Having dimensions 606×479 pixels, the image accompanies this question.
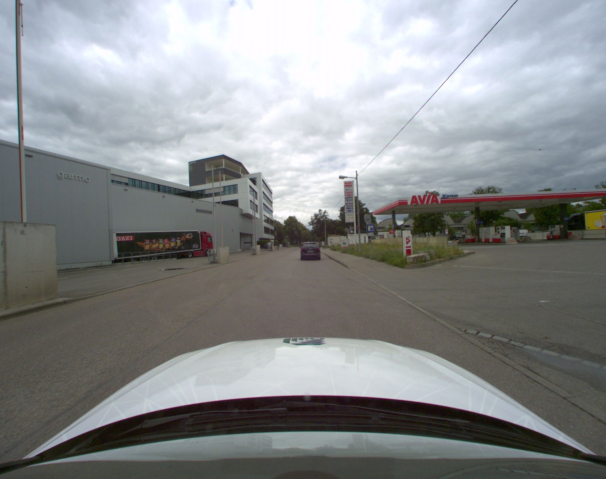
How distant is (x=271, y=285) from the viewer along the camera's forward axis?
913cm

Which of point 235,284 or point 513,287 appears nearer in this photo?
point 513,287

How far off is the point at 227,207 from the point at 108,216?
26561 millimetres

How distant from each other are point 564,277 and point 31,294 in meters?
15.3

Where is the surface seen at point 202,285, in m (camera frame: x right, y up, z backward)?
(-3.79, -1.70, -9.50)

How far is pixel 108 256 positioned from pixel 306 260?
769 inches

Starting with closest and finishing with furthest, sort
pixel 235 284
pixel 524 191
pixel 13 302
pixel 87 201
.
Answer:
pixel 13 302 < pixel 235 284 < pixel 87 201 < pixel 524 191

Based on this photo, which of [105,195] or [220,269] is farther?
[105,195]

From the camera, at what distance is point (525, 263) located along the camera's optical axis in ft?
37.9

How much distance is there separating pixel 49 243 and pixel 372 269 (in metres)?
12.2

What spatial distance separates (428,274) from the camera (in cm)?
1022

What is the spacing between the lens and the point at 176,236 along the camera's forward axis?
112 ft

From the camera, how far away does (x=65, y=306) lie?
650cm

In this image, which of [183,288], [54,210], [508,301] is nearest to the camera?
[508,301]

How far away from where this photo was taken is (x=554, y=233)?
33538 millimetres

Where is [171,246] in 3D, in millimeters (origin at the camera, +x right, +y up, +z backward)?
(-17348, -919, -33309)

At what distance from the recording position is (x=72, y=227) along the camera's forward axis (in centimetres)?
2198

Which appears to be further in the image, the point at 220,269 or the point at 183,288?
the point at 220,269

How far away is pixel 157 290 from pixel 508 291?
10.4 metres

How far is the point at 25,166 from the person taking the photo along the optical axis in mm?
6849

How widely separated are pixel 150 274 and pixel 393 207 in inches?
1040

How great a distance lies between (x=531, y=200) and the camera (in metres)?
30.1

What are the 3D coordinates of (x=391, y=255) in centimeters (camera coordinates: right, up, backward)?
(513, -90, -1475)
